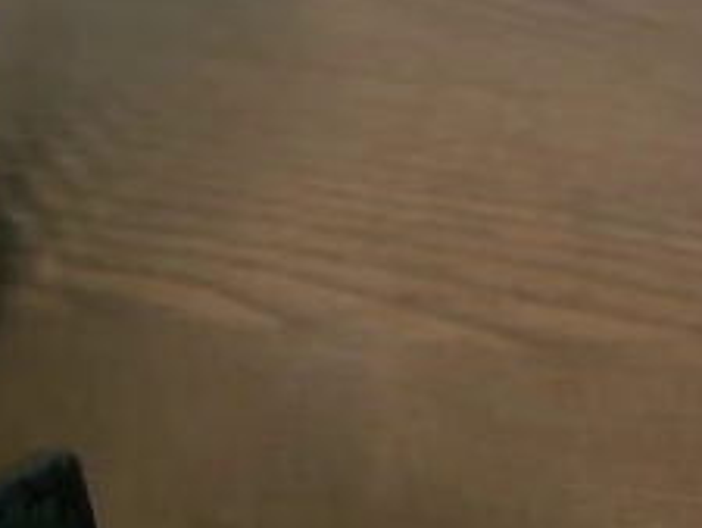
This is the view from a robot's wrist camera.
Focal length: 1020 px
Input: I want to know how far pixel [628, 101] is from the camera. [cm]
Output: 42.4
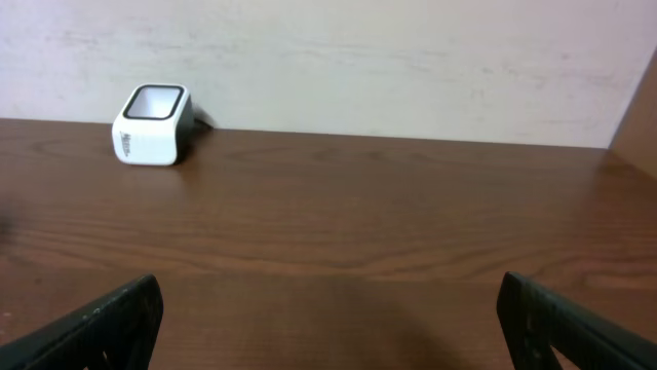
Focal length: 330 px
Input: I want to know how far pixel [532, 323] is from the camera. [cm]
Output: 8.2
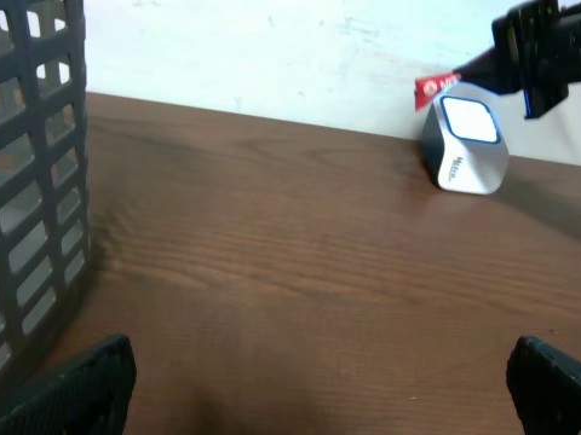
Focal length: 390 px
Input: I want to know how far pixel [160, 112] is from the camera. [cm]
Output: 55.8
